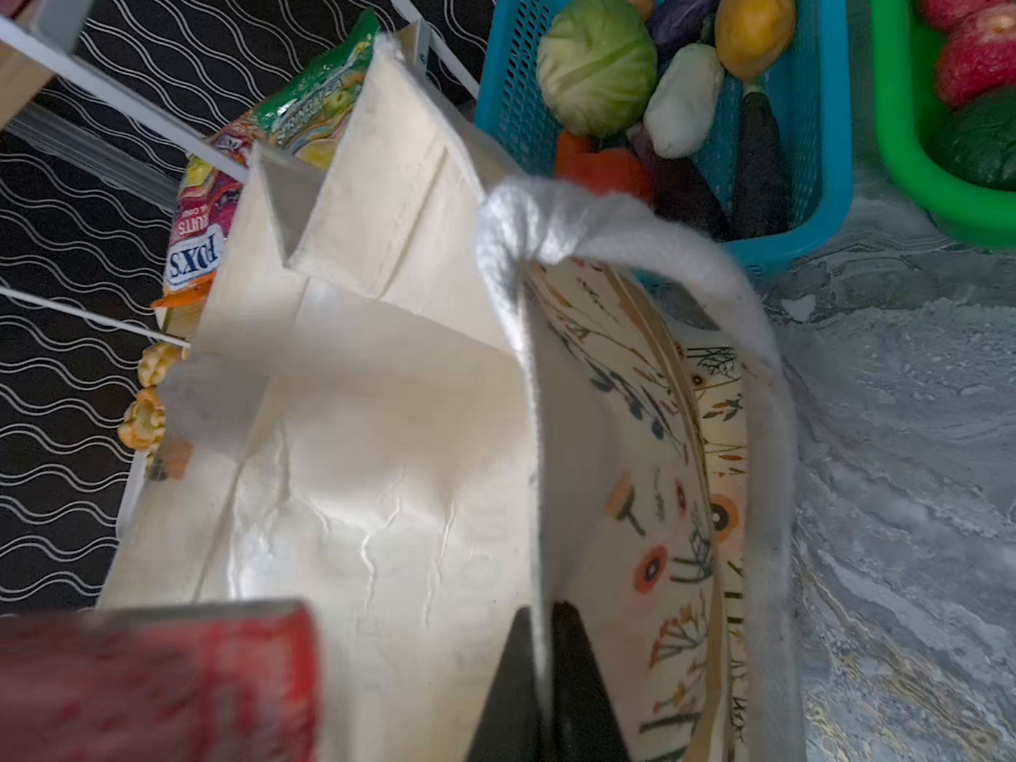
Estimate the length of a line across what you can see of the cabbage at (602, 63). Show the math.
Real span ≈ 9.2 cm
Opposite edges: (538, 60), (656, 66)
Span in pixels = sqrt((656 - 538)^2 + (66 - 60)^2) = 118 px
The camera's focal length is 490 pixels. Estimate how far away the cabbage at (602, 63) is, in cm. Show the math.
Distance from the camera = focal length * real span / span in pixels = 490 * 9.2 / 118 = 38.2 cm
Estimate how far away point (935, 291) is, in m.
0.304
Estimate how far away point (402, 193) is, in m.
0.157
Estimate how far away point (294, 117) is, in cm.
36.4
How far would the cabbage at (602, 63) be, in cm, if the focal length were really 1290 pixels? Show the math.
Distance from the camera = focal length * real span / span in pixels = 1290 * 9.2 / 118 = 100.6 cm
